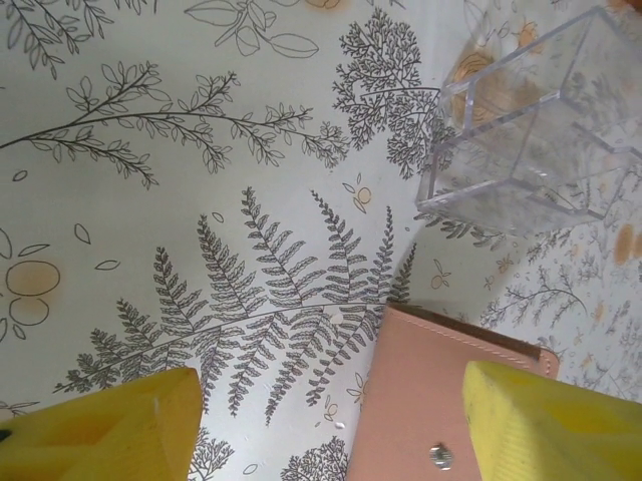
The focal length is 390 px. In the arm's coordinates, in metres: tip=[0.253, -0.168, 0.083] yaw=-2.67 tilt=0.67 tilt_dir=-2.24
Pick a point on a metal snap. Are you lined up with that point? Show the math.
Metal snap: at (438, 456)
Spot straight below the gripper: (225, 305)
Offset right in the image ≈ 0.066 m
Offset up in the image ≈ -0.065 m
Image right, in the arm's axes = (cos(yaw), sin(yaw)) = (cos(-2.67), sin(-2.67)) = (-0.891, -0.454)
Image up, in the arm's axes = (-sin(yaw), cos(yaw)) = (0.454, -0.891)
Move = offset right × image right + offset up × image up = 0.066 × (-0.891, -0.454) + (-0.065) × (0.454, -0.891) = (-0.088, 0.028) m
Goal = tip + move = (0.253, -0.168) + (-0.088, 0.028) = (0.165, -0.140) m
Length of the move = √((-0.088)² + 0.028²) = 0.092 m
Lined up (within 0.02 m)? 0.092 ≥ 0.02, so no
